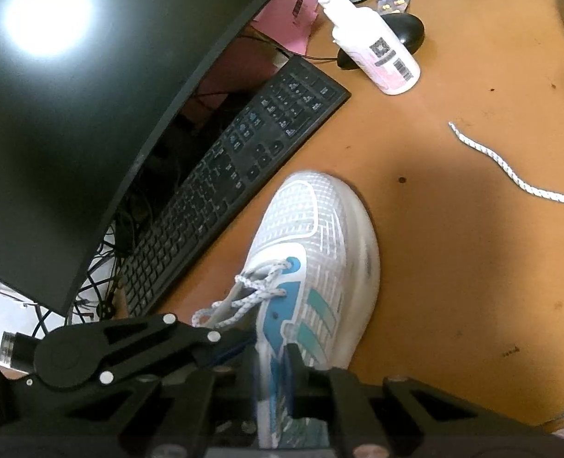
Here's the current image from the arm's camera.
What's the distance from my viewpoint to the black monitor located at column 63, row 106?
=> about 0.318 metres
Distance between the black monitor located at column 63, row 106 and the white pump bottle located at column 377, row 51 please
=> about 0.328 metres
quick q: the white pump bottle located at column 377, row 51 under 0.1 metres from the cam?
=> nope
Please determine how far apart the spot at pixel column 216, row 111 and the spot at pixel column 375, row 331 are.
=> about 0.454 metres
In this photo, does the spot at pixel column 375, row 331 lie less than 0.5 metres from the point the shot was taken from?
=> yep
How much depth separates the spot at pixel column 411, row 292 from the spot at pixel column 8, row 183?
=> about 0.130 metres
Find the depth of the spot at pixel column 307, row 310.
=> about 0.180 metres
